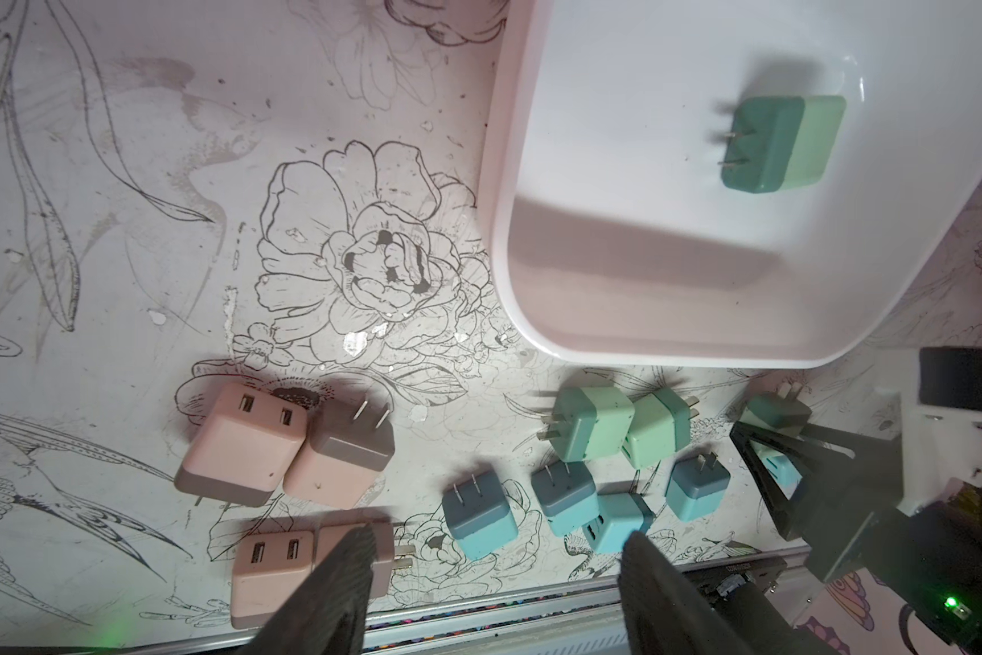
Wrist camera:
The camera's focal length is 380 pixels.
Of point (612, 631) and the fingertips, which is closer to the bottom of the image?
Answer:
Point (612, 631)
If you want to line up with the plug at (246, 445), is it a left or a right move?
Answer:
left
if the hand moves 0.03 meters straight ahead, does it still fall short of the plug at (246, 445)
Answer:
Yes
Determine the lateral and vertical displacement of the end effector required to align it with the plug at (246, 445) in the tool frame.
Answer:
0.115 meters to the left, then 0.032 meters down
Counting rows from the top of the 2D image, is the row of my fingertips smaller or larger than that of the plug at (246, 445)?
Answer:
Larger
